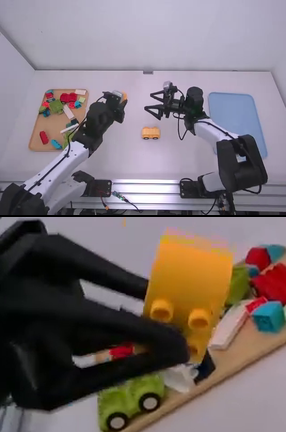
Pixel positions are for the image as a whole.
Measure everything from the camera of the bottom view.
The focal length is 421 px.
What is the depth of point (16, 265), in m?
0.19
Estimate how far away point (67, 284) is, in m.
0.19
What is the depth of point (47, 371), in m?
0.19
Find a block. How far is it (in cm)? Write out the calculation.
Pixel: (189, 284)
Endpoints: (149, 286), (223, 309)
Size in pixels = sqrt((223 - 149)**2 + (309 - 286)**2) = 77 px
Real size ~ 3.2 cm
Depth = focal length * real size / size in pixels = 421 * 3.2 / 77 = 17.5 cm
